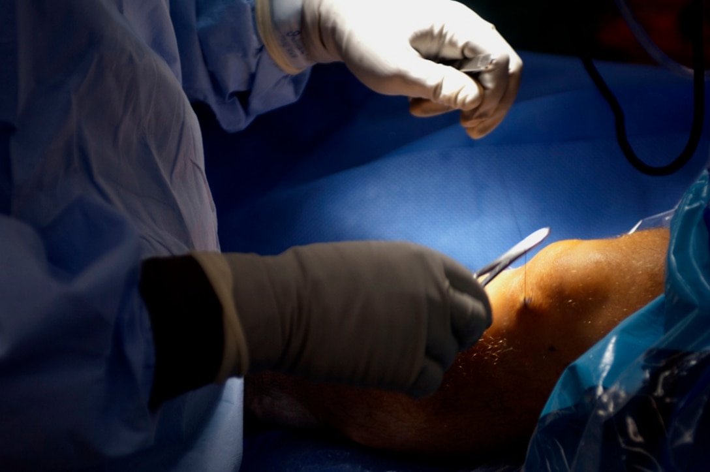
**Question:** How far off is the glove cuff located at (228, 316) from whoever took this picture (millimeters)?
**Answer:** about 548 mm

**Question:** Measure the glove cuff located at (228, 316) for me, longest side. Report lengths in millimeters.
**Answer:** about 90 mm

